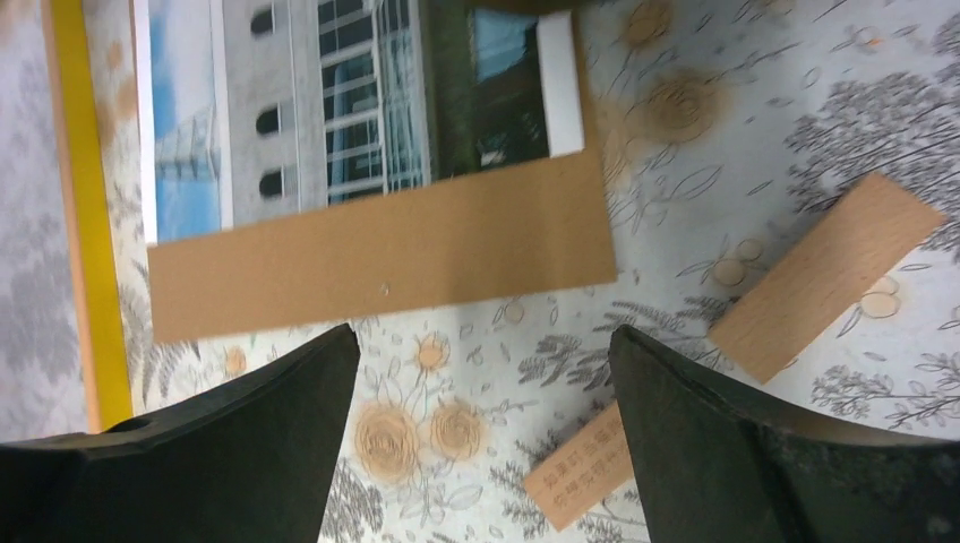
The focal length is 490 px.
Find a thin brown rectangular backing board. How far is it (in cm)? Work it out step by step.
Pixel: (877, 223)
Opposite edges: (796, 246), (851, 304)
Apparent size = sqrt((851 - 796)^2 + (304 - 246)^2) = 80 px
Real size: about 2.5 cm
Depth = focal length * real size / apparent size = 490 * 2.5 / 80 = 15.3 cm
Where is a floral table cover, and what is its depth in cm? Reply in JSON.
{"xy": [768, 96], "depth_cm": 18.0}
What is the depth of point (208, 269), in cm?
30.1
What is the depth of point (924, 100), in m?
0.16
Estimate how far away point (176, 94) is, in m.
0.32
